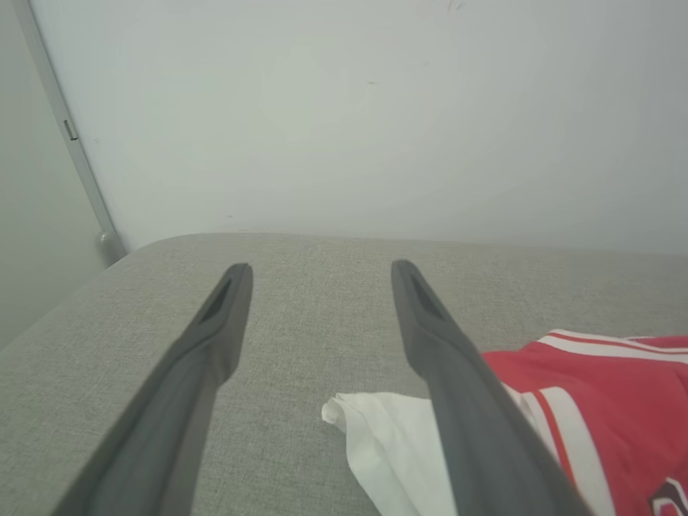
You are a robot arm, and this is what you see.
[INFO] estimated depth of the point at (674, 175): 493 mm
[INFO] estimated depth of the point at (633, 144): 482 mm
[INFO] the point at (376, 405) depth value: 192 mm
